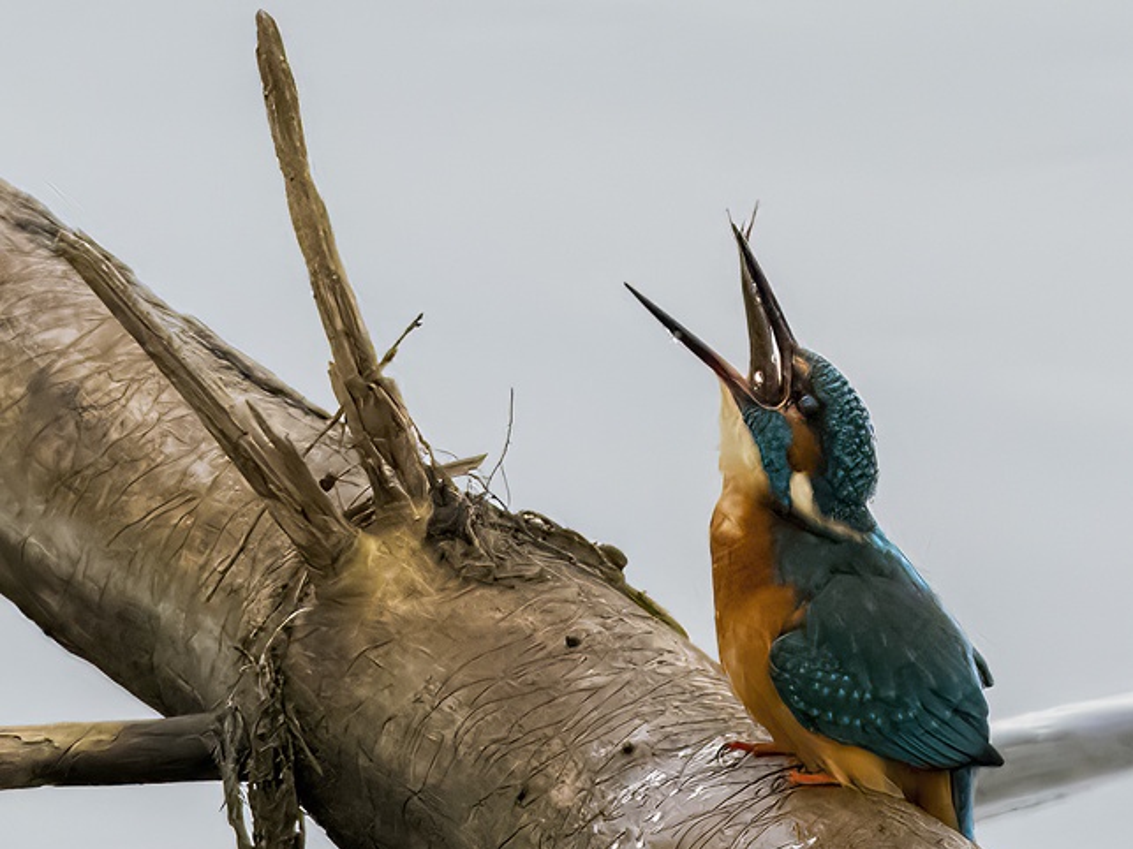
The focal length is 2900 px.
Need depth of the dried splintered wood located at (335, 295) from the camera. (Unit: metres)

0.726 metres

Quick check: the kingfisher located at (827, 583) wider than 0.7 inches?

yep

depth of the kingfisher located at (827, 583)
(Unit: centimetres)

68.3 centimetres

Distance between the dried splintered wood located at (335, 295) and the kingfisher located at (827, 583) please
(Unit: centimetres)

14.6 centimetres

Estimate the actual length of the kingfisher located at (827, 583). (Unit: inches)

6.1 inches

